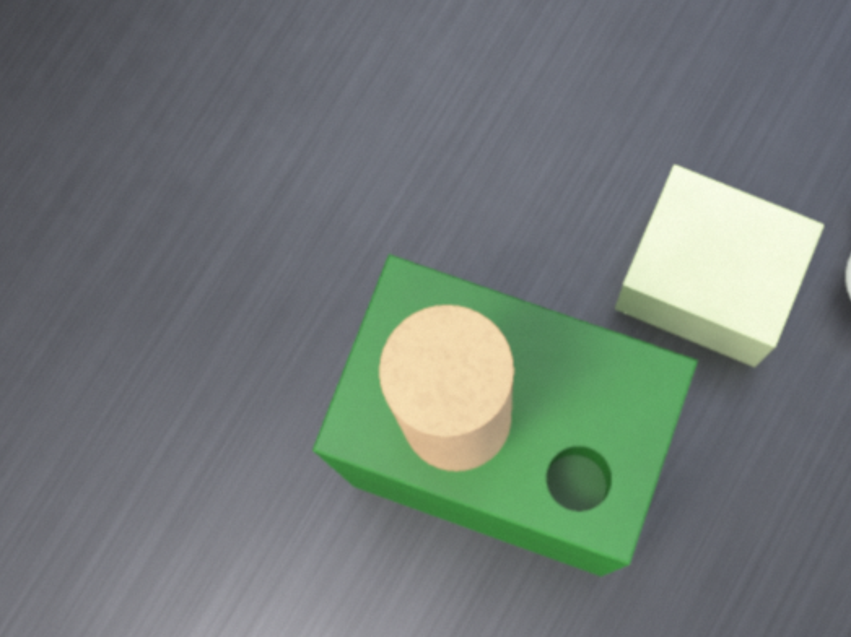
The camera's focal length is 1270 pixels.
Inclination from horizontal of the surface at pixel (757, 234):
0 degrees
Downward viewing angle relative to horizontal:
76 degrees
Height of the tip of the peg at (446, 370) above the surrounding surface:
5 centimeters
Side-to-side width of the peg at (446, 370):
2 centimeters
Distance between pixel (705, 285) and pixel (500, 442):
10 centimeters
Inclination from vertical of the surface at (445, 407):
90 degrees
